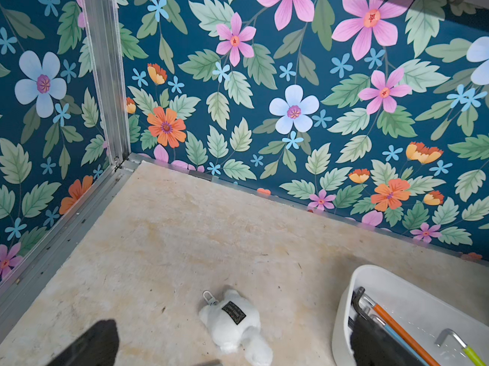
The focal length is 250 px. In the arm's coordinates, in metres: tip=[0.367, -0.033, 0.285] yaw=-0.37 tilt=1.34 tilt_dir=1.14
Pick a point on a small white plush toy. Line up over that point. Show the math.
Small white plush toy: pixel (230, 317)
Spot straight below the gripper: below the picture
Gap right in the picture ≈ 0.036 m
Gap up in the picture ≈ 0.107 m
Picture right, in the arm's axes = (cos(yaw), sin(yaw)) = (cos(-0.37), sin(-0.37)) = (0.932, -0.362)
Picture up, in the arm's axes = (-sin(yaw), cos(yaw)) = (0.362, 0.932)
Move = gap right · picture right + gap up · picture up = 0.036 · (0.932, -0.362) + 0.107 · (0.362, 0.932) = (0.072, 0.087) m
Goal = tip + move = (0.367, -0.033) + (0.072, 0.087) = (0.439, 0.054) m
Distance to move = √(0.072² + 0.087²) = 0.113 m
Lined up to begin with (within 0.02 m)? 0.113 ≥ 0.02, so no
